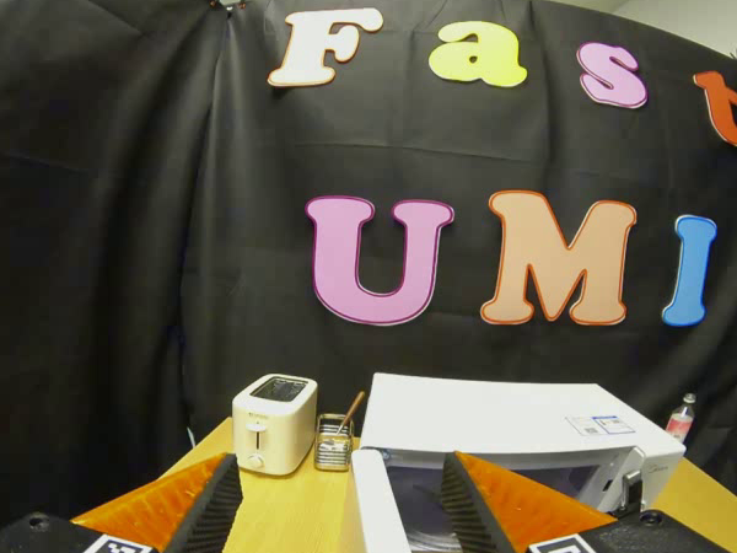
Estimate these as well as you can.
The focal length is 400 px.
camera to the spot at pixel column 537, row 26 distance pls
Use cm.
Somewhere near 74.2 cm.

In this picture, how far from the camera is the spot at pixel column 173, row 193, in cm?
The spot at pixel column 173, row 193 sits about 79.1 cm away.

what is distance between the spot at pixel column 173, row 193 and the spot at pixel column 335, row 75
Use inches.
Best guess: 19.4 in.

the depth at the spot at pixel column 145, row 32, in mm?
The camera is 596 mm from the spot at pixel column 145, row 32.

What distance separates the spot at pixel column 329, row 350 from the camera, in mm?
I'd estimate 846 mm.

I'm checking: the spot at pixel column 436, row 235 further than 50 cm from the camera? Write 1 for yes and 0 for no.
1

